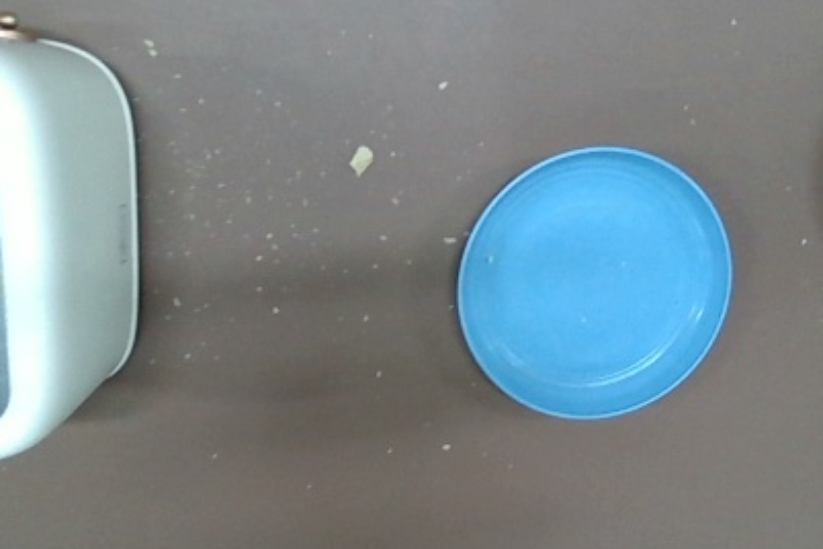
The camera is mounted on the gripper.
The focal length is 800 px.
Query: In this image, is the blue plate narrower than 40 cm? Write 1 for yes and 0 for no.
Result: 1
